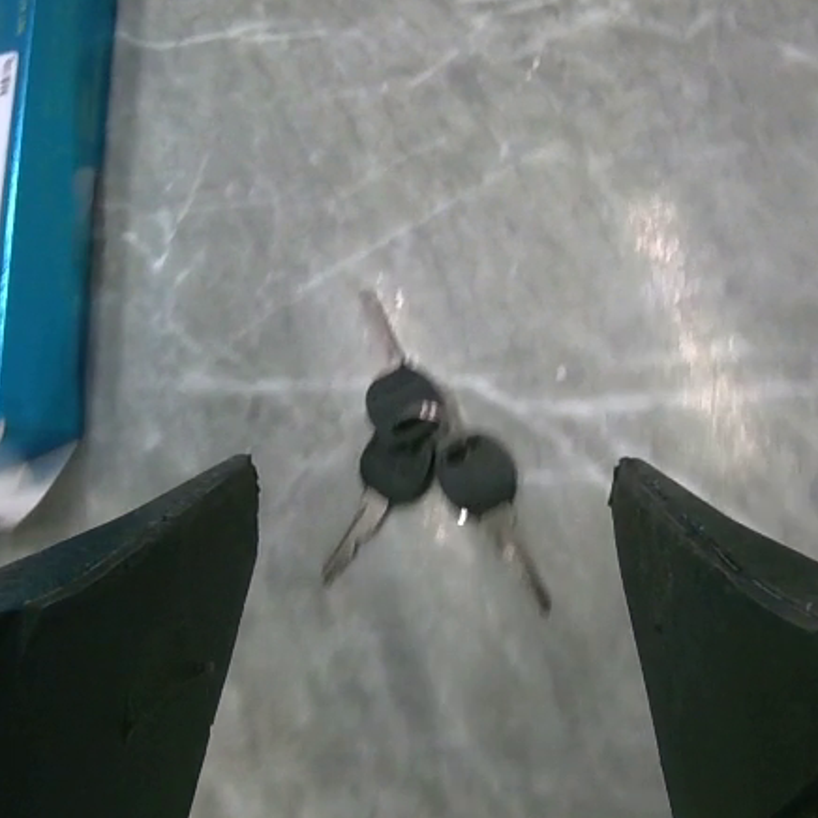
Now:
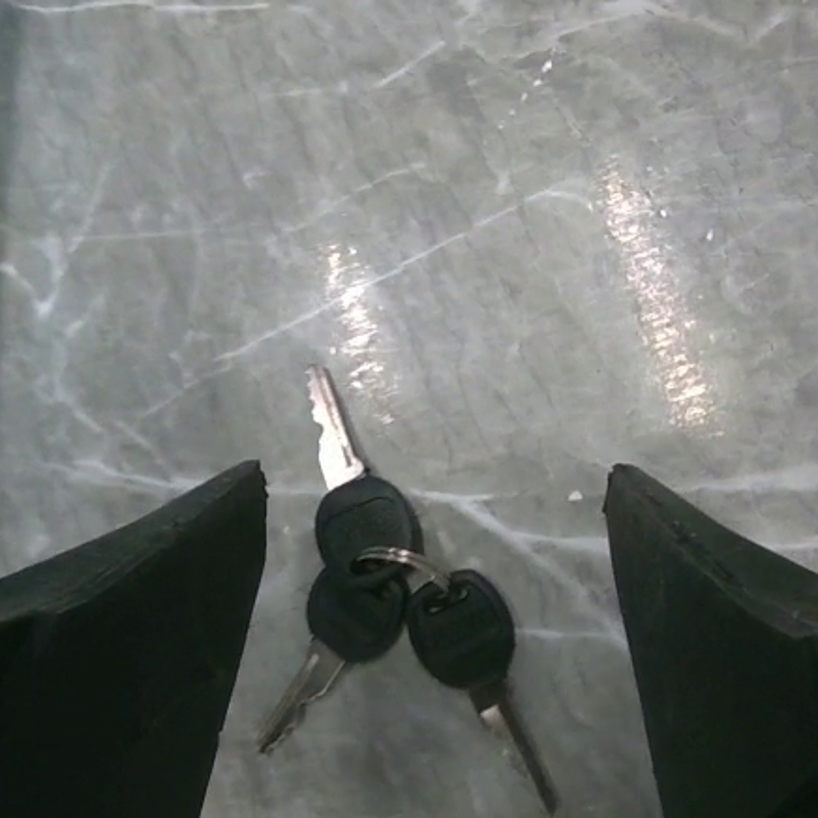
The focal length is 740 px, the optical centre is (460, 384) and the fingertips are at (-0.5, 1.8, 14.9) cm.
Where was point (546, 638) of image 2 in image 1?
[542, 479]
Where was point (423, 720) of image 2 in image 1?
[450, 546]
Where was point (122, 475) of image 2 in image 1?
[218, 383]
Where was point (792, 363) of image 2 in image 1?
[721, 265]
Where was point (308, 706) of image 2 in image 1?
[360, 544]
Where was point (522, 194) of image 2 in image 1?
[519, 157]
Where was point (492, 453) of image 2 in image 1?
[499, 345]
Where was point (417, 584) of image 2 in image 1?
[443, 444]
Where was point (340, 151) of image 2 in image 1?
[382, 134]
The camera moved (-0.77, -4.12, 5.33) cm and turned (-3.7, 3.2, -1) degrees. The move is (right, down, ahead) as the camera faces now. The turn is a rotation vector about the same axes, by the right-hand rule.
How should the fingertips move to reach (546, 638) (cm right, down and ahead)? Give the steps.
Same point in image 1: (542, 479)
Lens distortion: small
Corrected for the turn = (542, 479) rotated by (3.7, -3.2, 1) degrees = (499, 431)
Parallax in y = 431 - 638 = -207 px
Pixels from centre = 431 - 384 = 47 px
Depth = (focal length × move down - pixels from centre × move ahead) / parallax = (740 × (-4.12) - 47 × 5.33) / (-207) = (-3048.8 - 250.51) / (-207) = -3299.31 / (-207) = 15.9 cm
Right of the camera = (x - centre x) × depth / focal length = (546 - 460) × 15.9 / 740 = 1.8 cm
Down from the camera = (y - centre y) × depth / focal length = (638 - 384) × 15.9 / 740 = 5.5 cm
Offset = (right, down, depth) - fingertips = (1.8, 5.5, 15.9) - (-0.5, 1.8, 14.9) = (2.3, 3.7, 1.0) cm
Between the fingers? no
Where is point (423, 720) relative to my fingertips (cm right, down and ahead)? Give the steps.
Same point in image 1: (450, 546)
Lens distortion: small
Corrected for the turn = (450, 546) rotated by (3.7, -3.2, 1) degrees = (407, 496)
Parallax in y = 496 - 720 = -224 px
Pixels from centre = 496 - 384 = 112 px
Depth = (focal length × move down - pixels from centre × move ahead) / parallax = (740 × (-4.12) - 112 × 5.33) / (-224) = (-3048.8 - 596.96) / (-224) = -3645.76 / (-224) = 16.3 cm
Right of the camera = (x - centre x) × depth / focal length = (423 - 460) × 16.3 / 740 = -0.8 cm
Down from the camera = (y - centre y) × depth / focal length = (720 - 384) × 16.3 / 740 = 7.4 cm
Offset = (right, down, depth) - fingertips = (-0.8, 7.4, 16.3) - (-0.5, 1.8, 14.9) = (-0.3, 5.6, 1.4) cm
Between the fingers? no
